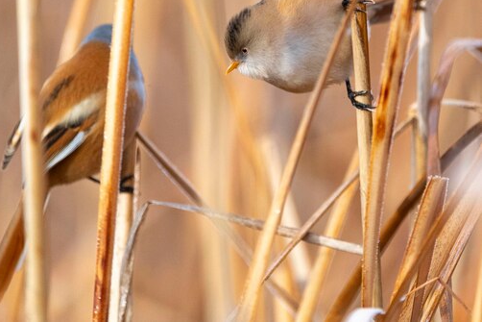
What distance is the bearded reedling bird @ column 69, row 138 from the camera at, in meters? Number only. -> 0.595
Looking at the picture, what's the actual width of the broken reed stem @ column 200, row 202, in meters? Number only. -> 0.005
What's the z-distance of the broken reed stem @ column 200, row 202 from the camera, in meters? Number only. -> 0.484
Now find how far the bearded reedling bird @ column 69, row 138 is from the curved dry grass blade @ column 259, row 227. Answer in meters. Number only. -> 0.181
